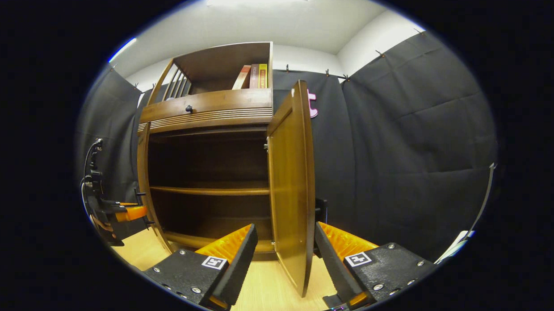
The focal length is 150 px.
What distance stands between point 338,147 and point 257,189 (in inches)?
31.33

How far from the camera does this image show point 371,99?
0.828m

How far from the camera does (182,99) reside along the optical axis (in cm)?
41.9

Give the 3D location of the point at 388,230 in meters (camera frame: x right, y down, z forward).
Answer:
(0.712, 0.541, 0.585)

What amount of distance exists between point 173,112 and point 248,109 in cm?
29.4

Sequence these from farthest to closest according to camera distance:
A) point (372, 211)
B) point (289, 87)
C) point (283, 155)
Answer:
point (289, 87)
point (372, 211)
point (283, 155)

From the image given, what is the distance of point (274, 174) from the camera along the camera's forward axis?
38.0 centimetres

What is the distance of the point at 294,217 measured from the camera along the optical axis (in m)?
0.216

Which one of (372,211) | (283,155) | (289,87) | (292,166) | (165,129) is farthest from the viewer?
(289,87)

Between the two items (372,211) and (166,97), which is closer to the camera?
(166,97)

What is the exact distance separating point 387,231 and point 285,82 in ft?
4.969

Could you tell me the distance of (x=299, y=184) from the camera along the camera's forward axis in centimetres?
18.8

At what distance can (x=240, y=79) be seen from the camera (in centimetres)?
63.2

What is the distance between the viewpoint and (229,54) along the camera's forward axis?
0.617 metres

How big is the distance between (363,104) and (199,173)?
1.299 metres

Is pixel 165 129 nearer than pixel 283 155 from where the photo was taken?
No

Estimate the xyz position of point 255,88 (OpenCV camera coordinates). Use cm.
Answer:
(-10.7, -37.2, 62.2)

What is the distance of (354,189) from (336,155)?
34.8 centimetres

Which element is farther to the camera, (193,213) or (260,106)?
(193,213)

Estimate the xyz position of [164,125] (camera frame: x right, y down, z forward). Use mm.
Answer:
(-412, -128, 395)

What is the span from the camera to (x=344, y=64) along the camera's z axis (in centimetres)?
175.7

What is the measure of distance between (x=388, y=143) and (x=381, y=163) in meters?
0.163

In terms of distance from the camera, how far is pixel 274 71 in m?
1.122
